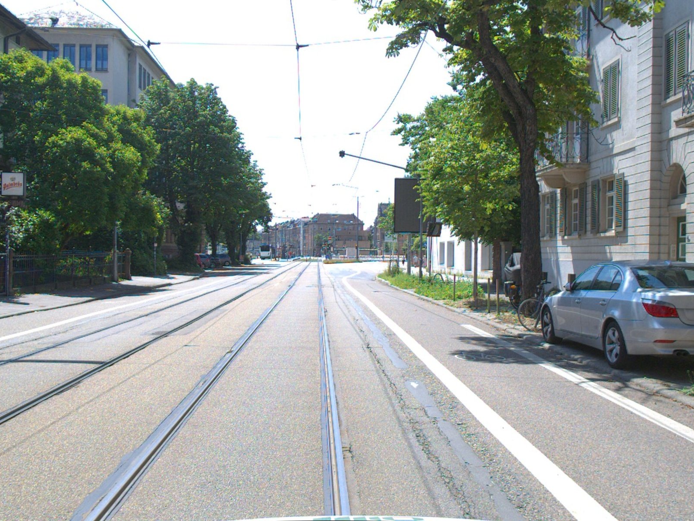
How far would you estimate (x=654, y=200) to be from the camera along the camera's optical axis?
19413 millimetres

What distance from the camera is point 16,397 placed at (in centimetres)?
743

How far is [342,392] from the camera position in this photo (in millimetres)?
8108

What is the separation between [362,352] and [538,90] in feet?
29.1

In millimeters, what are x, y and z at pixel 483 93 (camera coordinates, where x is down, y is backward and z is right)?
(-3819, -16942, 3299)

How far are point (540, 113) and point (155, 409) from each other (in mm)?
13806

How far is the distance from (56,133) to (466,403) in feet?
88.7

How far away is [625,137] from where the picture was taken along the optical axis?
829 inches

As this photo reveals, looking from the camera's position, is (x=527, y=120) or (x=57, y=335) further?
(x=527, y=120)

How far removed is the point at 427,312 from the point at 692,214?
7.17 metres

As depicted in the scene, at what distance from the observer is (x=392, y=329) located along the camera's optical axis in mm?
15059

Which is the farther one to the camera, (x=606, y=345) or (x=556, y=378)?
(x=606, y=345)

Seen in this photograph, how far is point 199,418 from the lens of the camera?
668cm

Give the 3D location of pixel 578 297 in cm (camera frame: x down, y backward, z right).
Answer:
(57, -1148, 377)

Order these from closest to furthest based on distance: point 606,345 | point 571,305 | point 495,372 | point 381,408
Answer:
point 381,408, point 495,372, point 606,345, point 571,305

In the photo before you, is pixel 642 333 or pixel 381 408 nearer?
pixel 381 408

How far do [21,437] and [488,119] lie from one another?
552 inches

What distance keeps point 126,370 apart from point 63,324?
25.5 feet

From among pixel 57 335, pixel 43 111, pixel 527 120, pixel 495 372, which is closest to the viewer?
pixel 495 372

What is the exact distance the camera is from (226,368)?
31.9ft

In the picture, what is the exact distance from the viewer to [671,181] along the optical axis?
63.1 feet

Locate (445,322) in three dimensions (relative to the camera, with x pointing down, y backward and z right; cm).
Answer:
(143, -1696, 237)

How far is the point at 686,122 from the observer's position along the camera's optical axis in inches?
628
